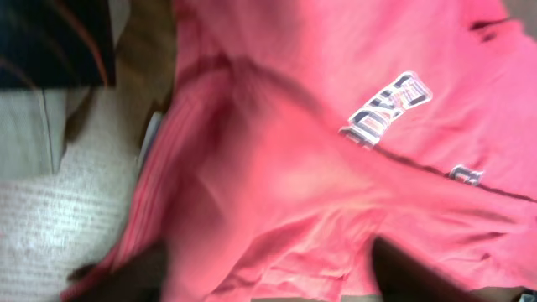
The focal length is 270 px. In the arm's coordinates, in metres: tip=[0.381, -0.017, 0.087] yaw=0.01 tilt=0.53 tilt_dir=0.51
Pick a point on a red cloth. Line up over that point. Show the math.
Red cloth: pixel (267, 197)
Where the gripper would land: (208, 181)
Gap right in the picture ~ 0.041 m
Gap up in the picture ~ -0.017 m
Picture right, in the arm's axes = (cos(yaw), sin(yaw)) = (cos(0.01), sin(0.01)) = (1.000, 0.010)
Picture up, in the arm's axes = (-sin(yaw), cos(yaw)) = (-0.010, 1.000)
Move = gap right * picture right + gap up * picture up = 0.041 * (1.000, 0.010) + (-0.017) * (-0.010, 1.000) = (0.041, -0.017) m
Goal = tip + move = (0.381, -0.017) + (0.041, -0.017) = (0.422, -0.034) m
Length of the move = sqrt(0.041**2 + (-0.017)**2) = 0.044 m
Lined up already (within 0.02 m)? 0.044 >= 0.02, so no
